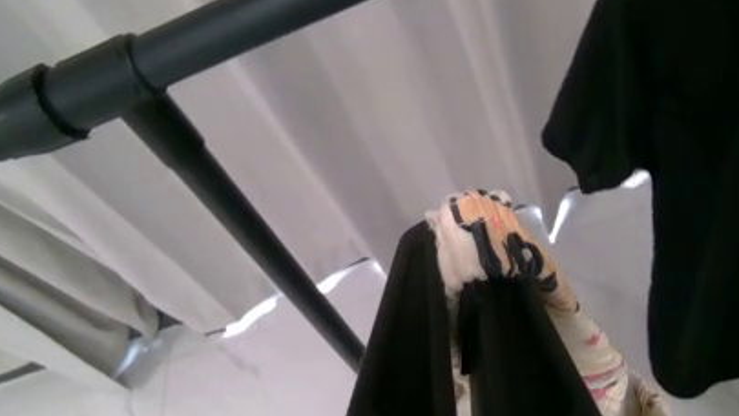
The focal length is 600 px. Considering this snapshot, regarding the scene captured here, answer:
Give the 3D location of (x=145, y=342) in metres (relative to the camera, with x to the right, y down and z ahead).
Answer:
(-0.642, 0.389, 1.703)

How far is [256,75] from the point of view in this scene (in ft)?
3.545

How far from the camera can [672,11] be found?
391 millimetres

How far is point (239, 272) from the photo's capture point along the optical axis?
1.535 m

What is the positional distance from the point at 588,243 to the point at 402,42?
672mm

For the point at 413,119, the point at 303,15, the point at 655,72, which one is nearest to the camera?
the point at 303,15

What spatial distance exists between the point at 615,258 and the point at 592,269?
0.195ft

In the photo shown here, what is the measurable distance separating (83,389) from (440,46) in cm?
139.1

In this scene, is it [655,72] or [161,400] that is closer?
[655,72]

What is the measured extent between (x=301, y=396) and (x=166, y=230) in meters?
0.506

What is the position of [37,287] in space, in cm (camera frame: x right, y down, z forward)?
(-79.3, 19.3, 143.6)

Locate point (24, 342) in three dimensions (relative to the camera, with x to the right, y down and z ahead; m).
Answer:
(-0.837, 0.329, 1.449)

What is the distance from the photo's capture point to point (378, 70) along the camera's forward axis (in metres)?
1.137

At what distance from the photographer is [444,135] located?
127.5 centimetres

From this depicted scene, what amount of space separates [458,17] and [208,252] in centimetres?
80.4

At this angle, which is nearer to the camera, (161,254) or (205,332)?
(161,254)

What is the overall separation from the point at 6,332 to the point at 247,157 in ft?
2.486

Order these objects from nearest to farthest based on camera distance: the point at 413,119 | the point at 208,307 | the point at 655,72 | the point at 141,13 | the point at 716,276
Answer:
the point at 655,72 → the point at 716,276 → the point at 141,13 → the point at 413,119 → the point at 208,307

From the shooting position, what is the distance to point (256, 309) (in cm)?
162.2

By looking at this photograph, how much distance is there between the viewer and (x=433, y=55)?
1128 mm

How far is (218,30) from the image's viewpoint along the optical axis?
0.838 feet

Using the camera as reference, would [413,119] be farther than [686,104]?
Yes

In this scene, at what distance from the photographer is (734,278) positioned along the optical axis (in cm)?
52.0
